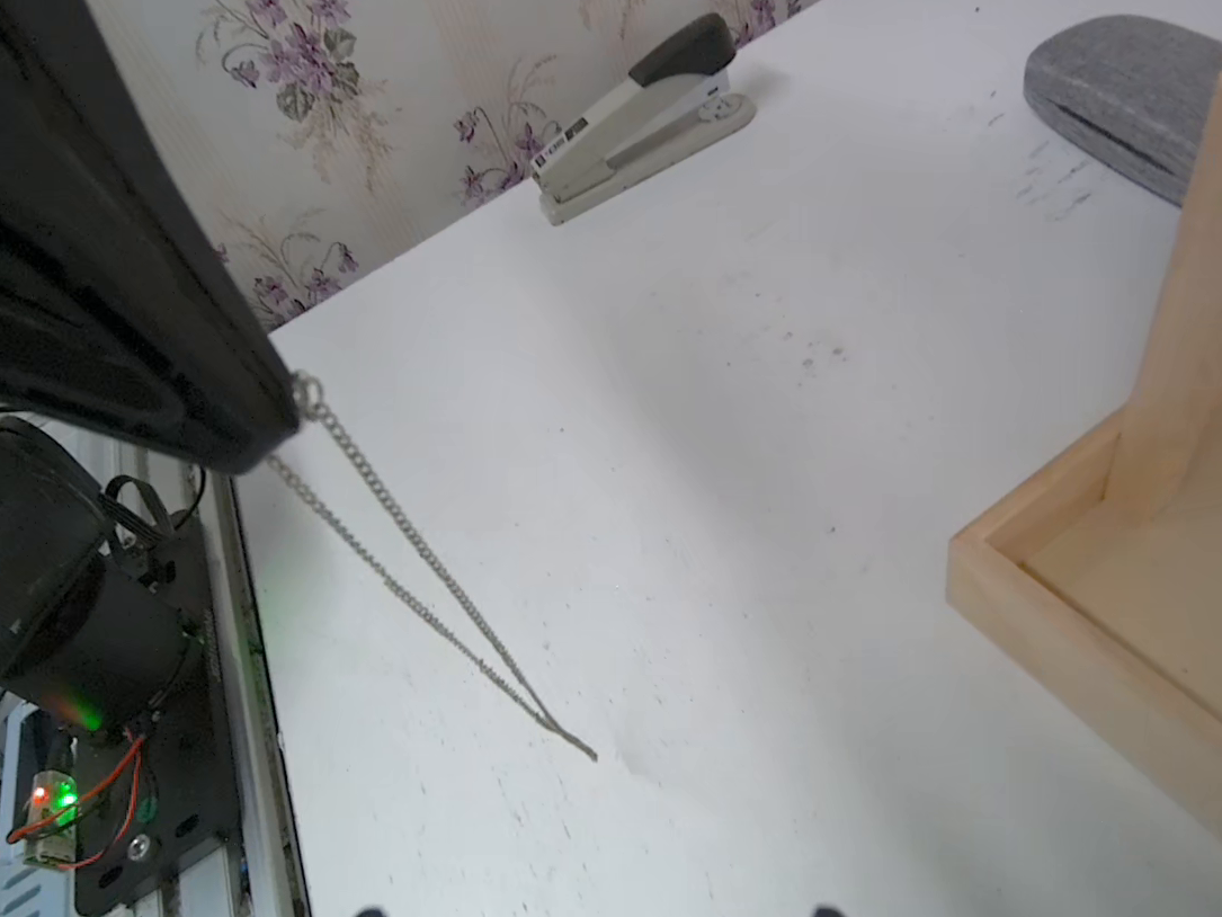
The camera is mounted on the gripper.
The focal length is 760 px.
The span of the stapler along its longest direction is 13.7 cm.
